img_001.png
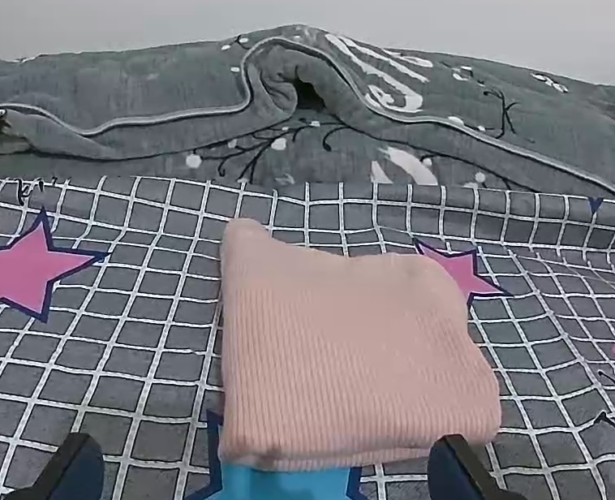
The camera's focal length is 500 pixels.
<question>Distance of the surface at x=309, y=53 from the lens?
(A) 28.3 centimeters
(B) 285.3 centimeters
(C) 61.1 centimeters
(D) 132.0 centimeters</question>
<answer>(C)</answer>
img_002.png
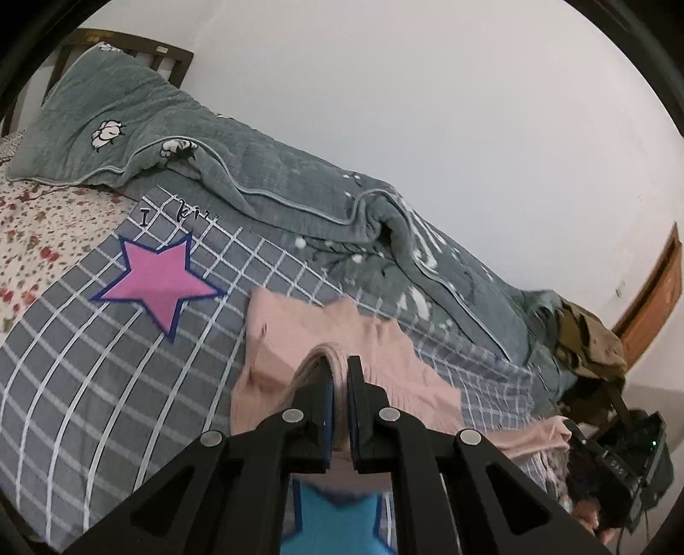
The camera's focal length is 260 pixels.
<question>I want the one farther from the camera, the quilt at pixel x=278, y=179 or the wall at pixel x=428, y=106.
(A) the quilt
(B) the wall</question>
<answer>(B)</answer>
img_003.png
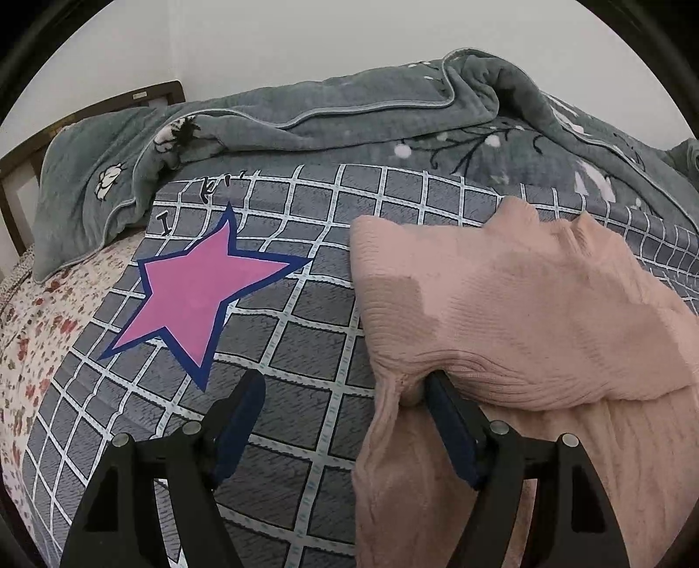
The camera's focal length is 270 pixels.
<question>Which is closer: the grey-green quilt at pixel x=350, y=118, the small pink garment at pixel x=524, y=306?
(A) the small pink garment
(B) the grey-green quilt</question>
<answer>(A)</answer>
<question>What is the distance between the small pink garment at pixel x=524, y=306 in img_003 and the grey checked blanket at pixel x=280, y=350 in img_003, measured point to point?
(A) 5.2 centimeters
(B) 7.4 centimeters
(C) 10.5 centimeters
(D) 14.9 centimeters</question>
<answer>(D)</answer>
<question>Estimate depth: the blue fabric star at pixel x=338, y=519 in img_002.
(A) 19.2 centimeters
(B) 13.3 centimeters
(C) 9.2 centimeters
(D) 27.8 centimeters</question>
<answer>(A)</answer>
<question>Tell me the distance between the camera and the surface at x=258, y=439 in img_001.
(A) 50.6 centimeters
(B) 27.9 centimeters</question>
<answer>(B)</answer>
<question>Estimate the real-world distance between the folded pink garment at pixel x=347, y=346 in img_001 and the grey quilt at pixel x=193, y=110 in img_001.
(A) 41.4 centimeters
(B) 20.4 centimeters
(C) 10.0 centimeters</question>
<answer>(A)</answer>
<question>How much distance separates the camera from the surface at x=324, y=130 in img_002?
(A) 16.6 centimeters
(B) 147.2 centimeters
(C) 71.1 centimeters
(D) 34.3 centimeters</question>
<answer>(C)</answer>
